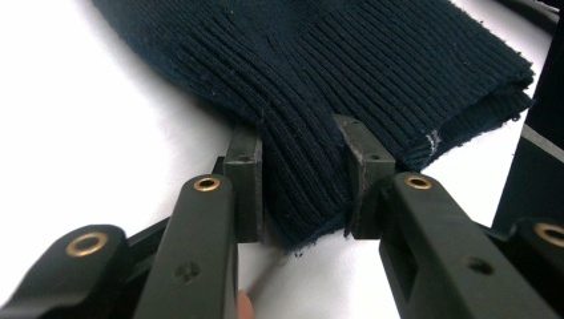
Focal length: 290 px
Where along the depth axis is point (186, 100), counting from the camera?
13.2 cm
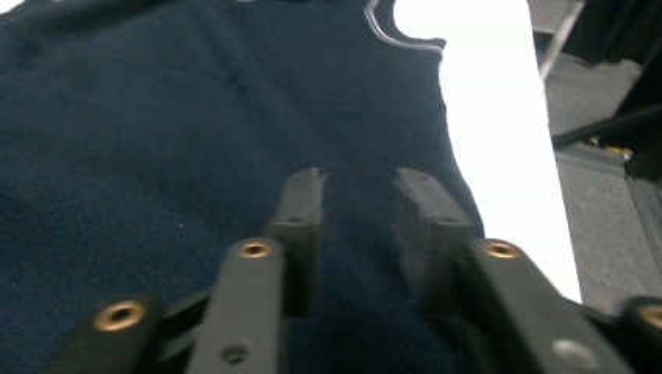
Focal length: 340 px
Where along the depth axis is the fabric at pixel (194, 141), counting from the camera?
20.9 cm
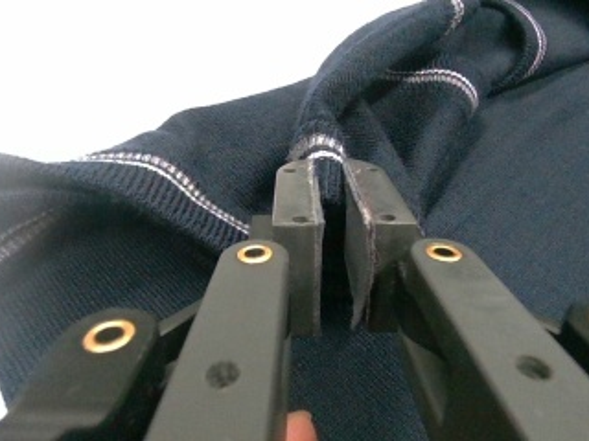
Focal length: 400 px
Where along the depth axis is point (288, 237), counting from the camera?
8.5 cm
